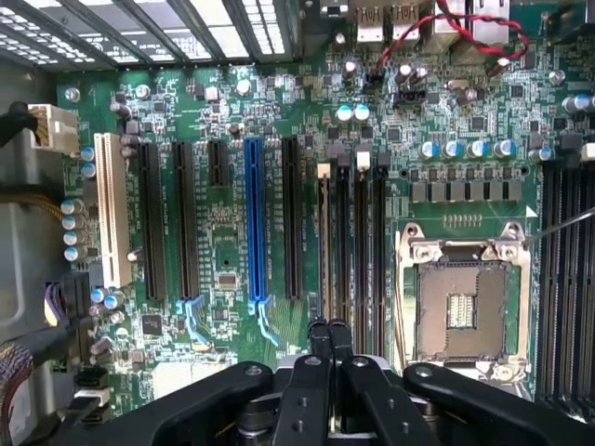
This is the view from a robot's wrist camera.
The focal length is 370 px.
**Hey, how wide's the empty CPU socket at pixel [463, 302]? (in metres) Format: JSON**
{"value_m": 0.048}

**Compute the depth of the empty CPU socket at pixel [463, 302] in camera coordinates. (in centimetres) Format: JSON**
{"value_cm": 20.9}

